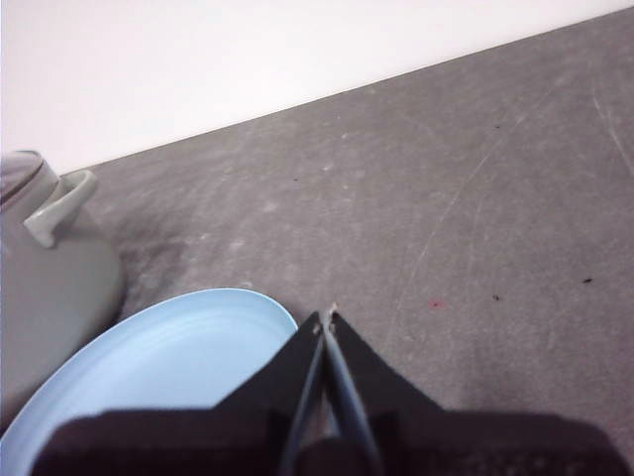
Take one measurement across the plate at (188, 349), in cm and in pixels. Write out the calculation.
Real size ≈ 18.9 cm
Edges: (14, 418), (290, 315)
Size in the image = √((290 − 14)² + (418 − 315)²) = 295 px
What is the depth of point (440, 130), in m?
0.495
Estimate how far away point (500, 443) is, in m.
0.053
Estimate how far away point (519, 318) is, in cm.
26.0
